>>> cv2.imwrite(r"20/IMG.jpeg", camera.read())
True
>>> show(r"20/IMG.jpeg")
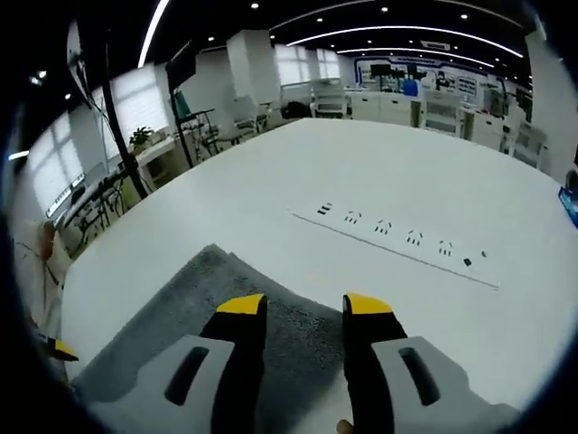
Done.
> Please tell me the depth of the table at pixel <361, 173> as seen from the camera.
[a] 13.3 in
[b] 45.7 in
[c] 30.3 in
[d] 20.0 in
a
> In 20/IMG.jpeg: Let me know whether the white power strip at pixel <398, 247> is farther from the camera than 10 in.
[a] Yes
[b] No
b
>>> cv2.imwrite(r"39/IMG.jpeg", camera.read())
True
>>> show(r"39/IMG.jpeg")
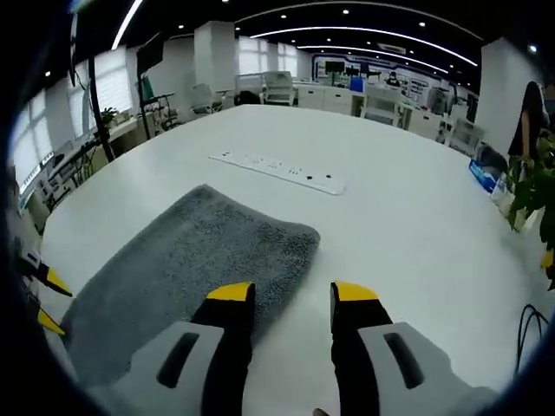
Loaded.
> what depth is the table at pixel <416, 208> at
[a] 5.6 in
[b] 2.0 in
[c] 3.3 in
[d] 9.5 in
d
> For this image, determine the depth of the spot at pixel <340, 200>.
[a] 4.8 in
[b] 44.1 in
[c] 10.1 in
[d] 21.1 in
c
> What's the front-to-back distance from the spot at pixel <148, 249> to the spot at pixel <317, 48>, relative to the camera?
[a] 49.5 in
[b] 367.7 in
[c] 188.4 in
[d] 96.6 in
c
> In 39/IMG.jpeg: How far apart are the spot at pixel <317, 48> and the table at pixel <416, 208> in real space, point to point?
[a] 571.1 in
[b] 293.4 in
b
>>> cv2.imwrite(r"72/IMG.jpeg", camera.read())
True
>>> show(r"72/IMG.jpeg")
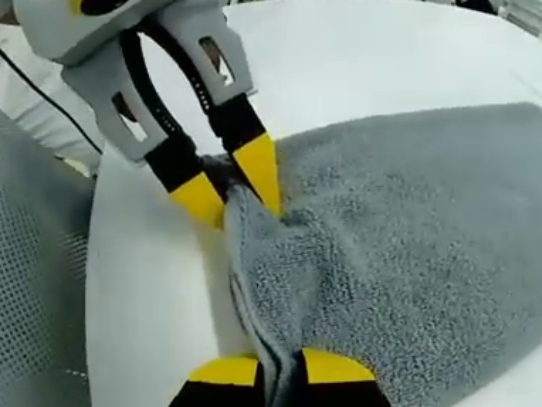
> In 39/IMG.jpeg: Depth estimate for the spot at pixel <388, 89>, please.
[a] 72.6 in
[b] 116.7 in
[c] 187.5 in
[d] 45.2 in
a
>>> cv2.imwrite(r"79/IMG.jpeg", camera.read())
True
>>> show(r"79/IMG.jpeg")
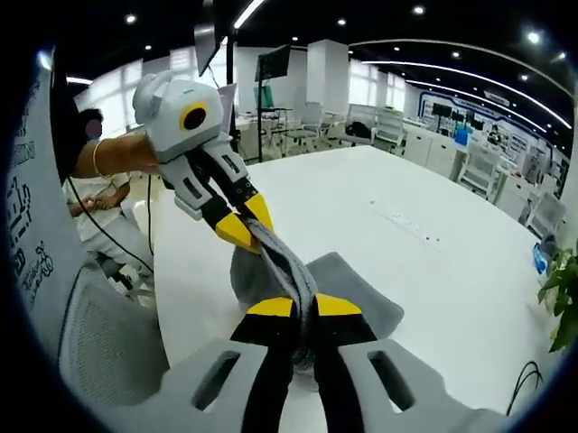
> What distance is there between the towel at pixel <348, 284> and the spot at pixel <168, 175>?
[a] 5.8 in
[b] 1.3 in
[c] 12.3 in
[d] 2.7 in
c
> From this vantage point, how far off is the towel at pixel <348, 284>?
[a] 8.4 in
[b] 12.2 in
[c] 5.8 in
b
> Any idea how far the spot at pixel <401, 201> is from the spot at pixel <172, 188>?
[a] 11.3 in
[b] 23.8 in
b
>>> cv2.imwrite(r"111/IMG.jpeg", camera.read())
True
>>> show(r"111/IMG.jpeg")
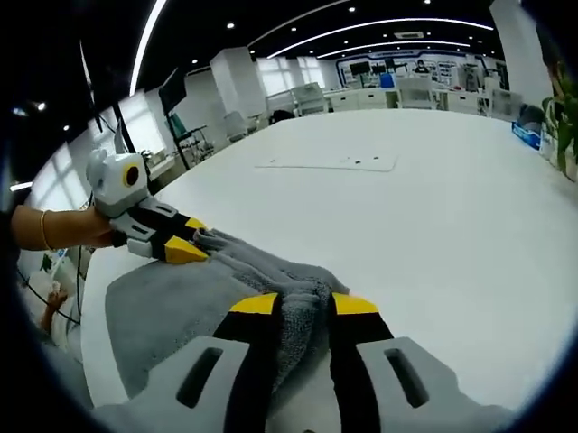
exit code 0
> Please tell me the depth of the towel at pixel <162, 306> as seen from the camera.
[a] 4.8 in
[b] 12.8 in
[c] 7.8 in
a
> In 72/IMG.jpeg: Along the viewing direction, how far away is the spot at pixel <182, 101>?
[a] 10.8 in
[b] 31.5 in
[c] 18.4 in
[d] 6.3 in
a
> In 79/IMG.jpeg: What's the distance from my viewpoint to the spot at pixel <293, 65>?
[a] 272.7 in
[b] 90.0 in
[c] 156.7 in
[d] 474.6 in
c
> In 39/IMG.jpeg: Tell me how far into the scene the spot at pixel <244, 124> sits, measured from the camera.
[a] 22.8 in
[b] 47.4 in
a
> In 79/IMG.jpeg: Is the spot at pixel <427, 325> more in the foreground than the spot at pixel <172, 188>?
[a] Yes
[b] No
b
